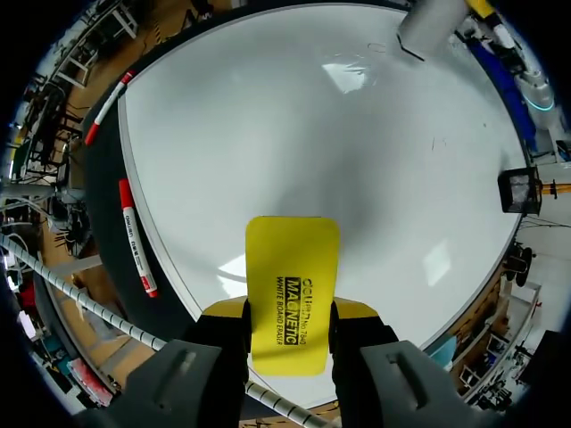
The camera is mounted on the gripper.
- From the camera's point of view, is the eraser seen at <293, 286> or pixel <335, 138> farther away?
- pixel <335, 138>
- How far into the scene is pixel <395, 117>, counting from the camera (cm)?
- around 16.9 cm
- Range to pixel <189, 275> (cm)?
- around 16.6 cm
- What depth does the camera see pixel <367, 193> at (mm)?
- around 170 mm
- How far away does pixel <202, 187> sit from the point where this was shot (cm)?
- around 16.4 cm
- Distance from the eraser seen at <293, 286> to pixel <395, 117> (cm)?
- around 20.8 cm
